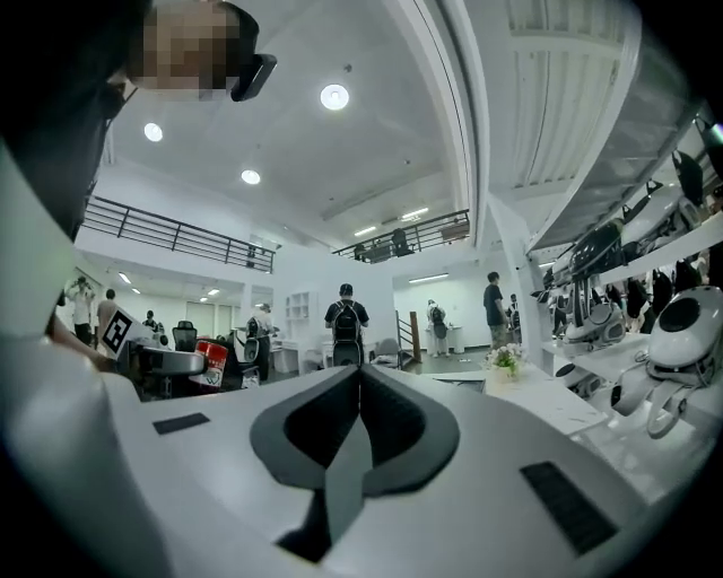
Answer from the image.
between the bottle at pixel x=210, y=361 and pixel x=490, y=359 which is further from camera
pixel x=490, y=359

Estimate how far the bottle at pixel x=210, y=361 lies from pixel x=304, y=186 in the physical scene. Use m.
6.29 m

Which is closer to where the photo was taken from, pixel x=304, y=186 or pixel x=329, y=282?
pixel x=329, y=282

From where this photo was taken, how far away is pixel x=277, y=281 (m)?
4.90 m

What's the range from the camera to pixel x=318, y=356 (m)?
3.32 m

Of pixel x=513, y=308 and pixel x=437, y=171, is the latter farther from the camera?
yep

